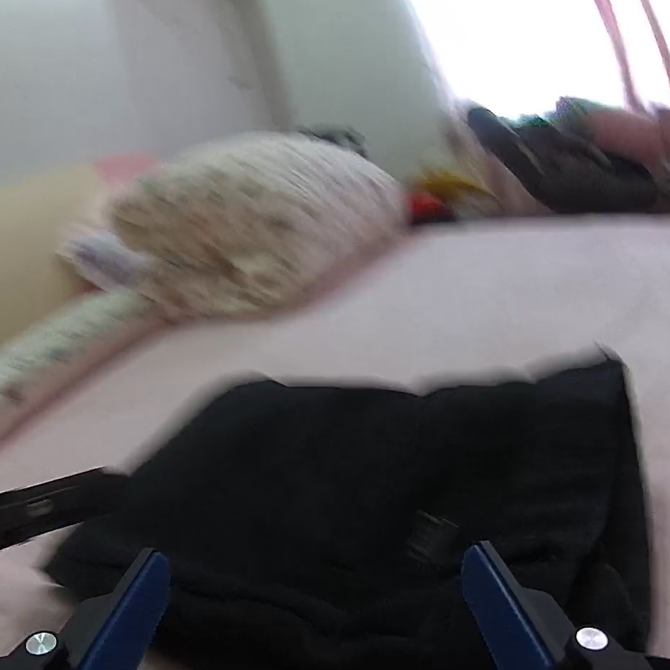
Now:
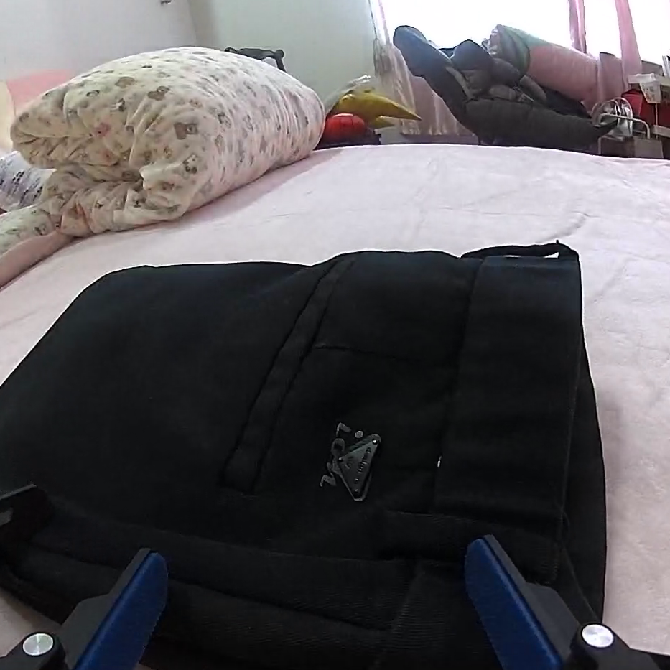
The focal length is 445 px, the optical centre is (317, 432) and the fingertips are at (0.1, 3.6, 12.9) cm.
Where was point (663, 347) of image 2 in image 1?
out of view
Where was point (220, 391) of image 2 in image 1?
[330, 488]
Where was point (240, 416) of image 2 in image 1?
[346, 508]
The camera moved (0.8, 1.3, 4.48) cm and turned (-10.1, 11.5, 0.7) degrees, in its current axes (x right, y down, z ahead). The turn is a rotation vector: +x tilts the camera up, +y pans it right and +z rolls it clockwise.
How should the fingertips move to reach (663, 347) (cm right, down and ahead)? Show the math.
Match in image 1: out of view, so can't triangulate
Depth by eye ≈ 21.9 cm
Right of the camera ≈ 22.3 cm
Down from the camera ≈ -5.4 cm
From the fingertips = (right, down, depth) - fingertips = (22.3, -5.4, 21.9) - (0.1, 3.6, 12.9) = (22.2, -9.0, 9.0) cm
Between the fingers? no
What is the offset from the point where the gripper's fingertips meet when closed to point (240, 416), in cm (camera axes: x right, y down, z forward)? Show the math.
Match in image 1: (346, 508)
Lens distortion: too large to triangulate
Depth by eye ≈ 16.7 cm
Right of the camera = (x - centre x) * depth / focal length = (240 - 317) * 16.7 / 445 = -2.9 cm
Down from the camera = (y - centre y) * depth / focal length = (416 - 432) * 16.7 / 445 = -0.6 cm
From the fingertips = (right, down, depth) - fingertips = (-2.9, -0.6, 16.7) - (0.1, 3.6, 12.9) = (-3.0, -4.2, 3.8) cm
Between the fingers? no
